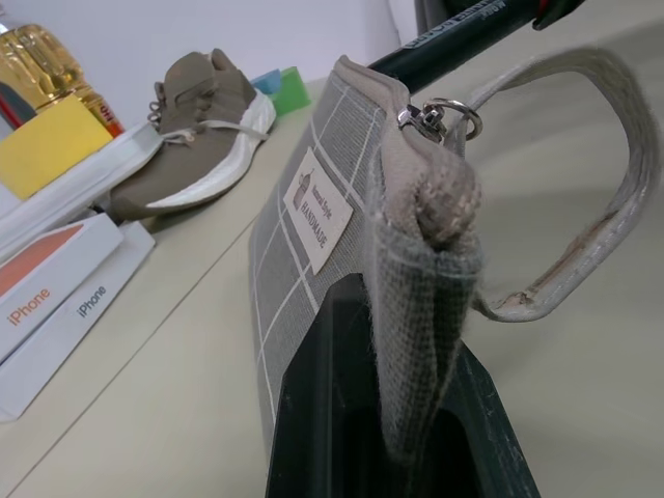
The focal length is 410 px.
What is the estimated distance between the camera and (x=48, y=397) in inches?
9.51

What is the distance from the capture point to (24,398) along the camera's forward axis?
0.24 meters

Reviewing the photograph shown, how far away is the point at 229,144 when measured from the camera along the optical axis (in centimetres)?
42.5

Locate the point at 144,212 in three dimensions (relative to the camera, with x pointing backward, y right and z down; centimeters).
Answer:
(-36.7, -16.8, -3.5)

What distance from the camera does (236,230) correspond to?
325 mm

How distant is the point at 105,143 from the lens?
37.8 cm

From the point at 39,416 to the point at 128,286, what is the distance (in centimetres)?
11.5

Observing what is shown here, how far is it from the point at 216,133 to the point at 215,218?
0.11 m

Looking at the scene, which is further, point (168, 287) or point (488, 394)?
point (168, 287)

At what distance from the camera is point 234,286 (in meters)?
0.25

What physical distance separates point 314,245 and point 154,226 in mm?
331

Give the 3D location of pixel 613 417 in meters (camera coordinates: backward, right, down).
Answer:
(-0.107, 0.074, 0.044)

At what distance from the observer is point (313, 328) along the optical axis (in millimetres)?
72

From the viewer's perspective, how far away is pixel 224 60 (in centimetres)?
49.2

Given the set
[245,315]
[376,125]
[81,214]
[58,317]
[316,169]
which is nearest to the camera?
[376,125]

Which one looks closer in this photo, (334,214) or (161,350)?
(334,214)

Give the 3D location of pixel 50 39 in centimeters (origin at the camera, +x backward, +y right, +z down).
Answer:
(-47.6, -33.0, -24.9)

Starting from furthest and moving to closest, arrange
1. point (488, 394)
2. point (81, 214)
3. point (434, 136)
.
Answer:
1. point (81, 214)
2. point (434, 136)
3. point (488, 394)

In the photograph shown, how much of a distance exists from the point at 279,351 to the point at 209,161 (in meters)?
0.30

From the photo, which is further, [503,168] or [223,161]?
[223,161]

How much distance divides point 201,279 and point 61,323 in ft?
0.32

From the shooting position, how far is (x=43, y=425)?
8.66 inches

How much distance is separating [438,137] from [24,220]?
39.0cm
